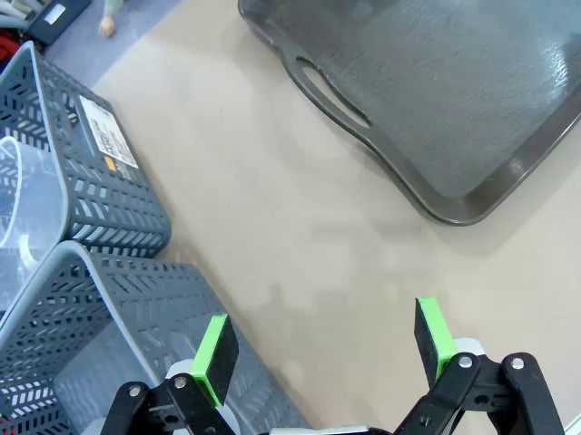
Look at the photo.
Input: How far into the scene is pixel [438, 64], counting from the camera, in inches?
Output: 9.2
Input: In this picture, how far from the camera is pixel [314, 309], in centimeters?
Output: 24.5
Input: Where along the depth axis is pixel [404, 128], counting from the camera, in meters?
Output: 0.238
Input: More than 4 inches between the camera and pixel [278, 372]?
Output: Yes.
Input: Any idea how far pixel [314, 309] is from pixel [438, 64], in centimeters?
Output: 22.4
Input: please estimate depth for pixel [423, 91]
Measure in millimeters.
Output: 236
